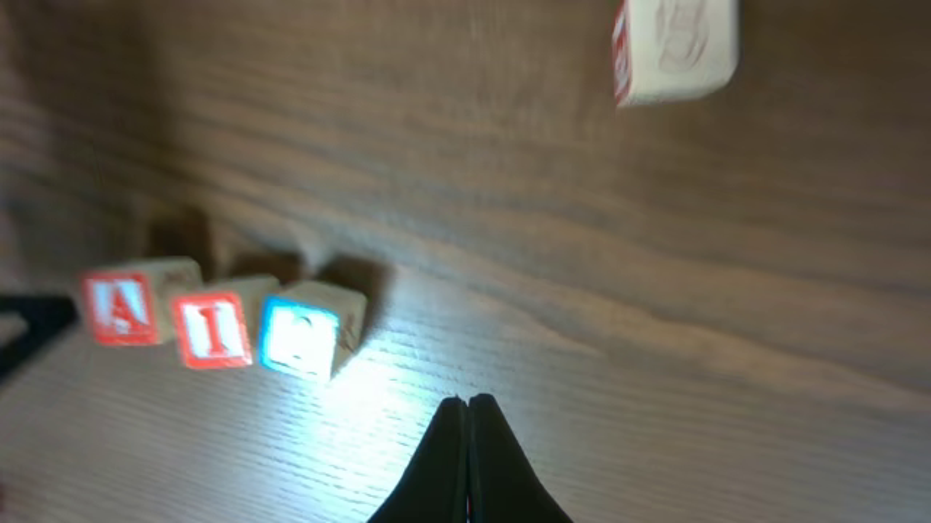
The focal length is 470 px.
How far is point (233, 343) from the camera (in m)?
0.183
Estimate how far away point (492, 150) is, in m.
0.186
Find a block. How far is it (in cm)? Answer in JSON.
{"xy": [218, 311], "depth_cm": 18.1}
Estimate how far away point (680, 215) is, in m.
0.179
